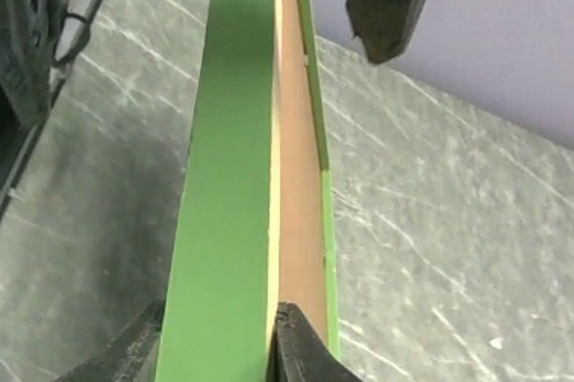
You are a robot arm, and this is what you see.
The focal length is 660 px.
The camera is 41.8 cm above the tabletop.
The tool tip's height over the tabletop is 29.3 cm.
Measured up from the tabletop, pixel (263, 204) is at 31.9 cm.
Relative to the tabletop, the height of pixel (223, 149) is 31.3 cm.
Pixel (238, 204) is 31.6 cm above the tabletop.
